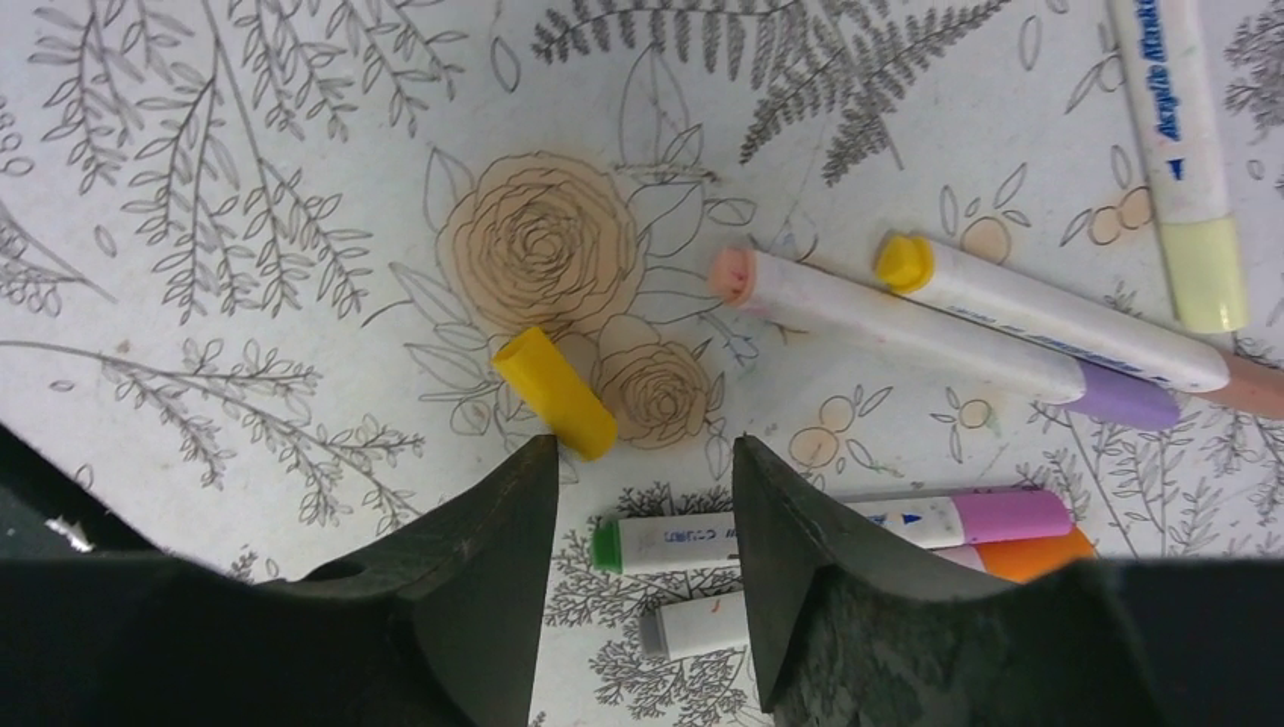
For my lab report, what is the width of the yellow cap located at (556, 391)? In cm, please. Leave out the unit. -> 1.2
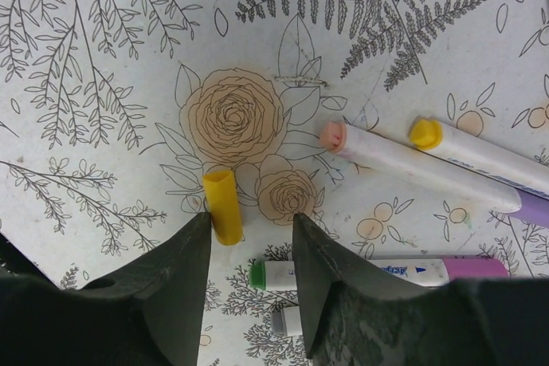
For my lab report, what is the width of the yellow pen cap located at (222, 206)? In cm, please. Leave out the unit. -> 1.4
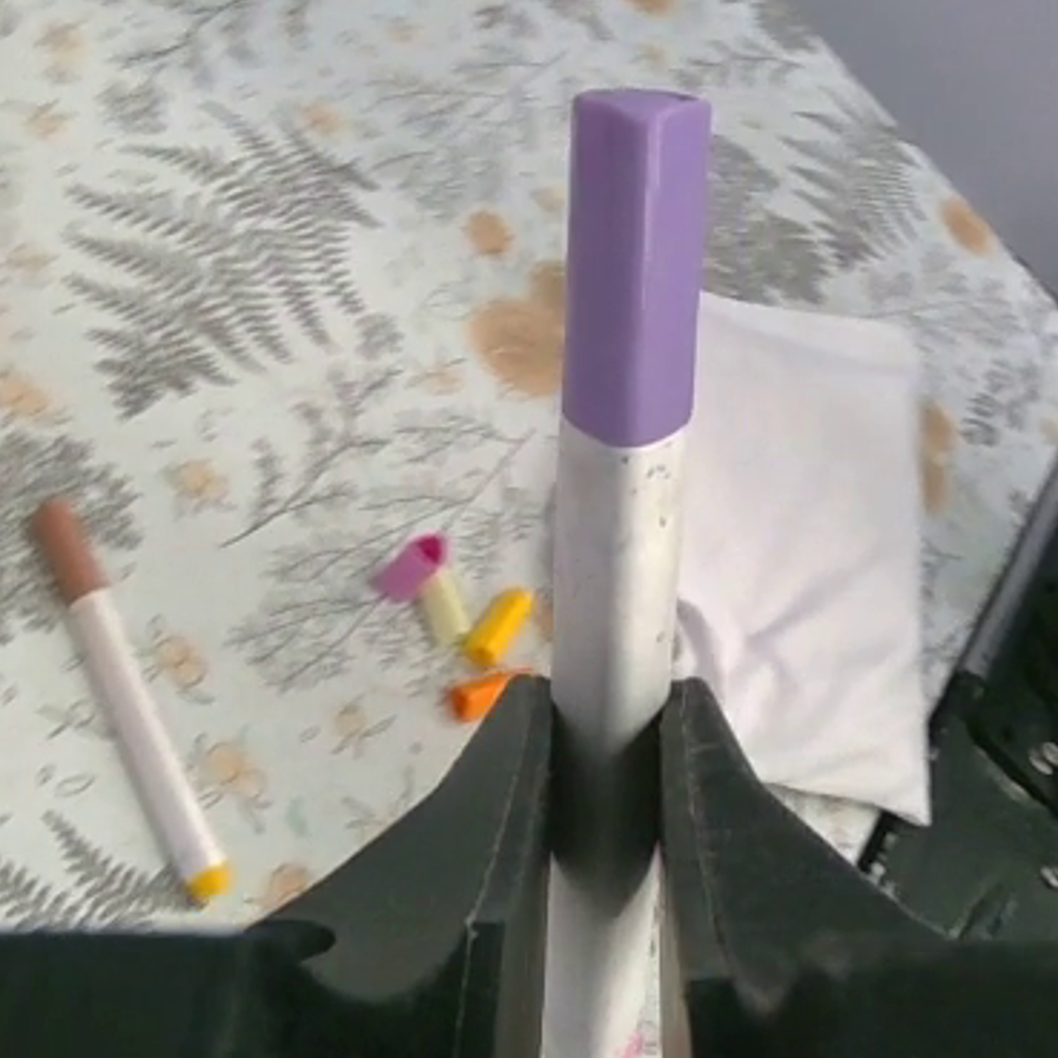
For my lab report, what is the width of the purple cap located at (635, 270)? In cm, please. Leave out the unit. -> 1.2
